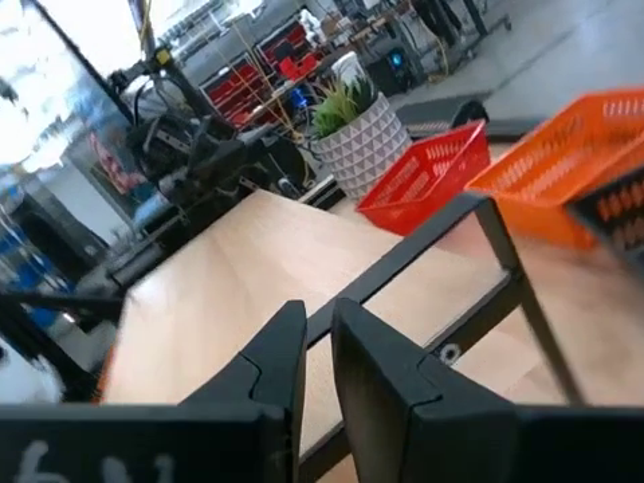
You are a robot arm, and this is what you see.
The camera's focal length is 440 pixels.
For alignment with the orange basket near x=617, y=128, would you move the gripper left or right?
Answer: To grasp the orange basket near x=617, y=128, the jaws have to slide right.
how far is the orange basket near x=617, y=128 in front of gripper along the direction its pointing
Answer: Moving straight along its axis, the tool tip reaches the level of the orange basket near x=617, y=128 after 31.9 centimeters.
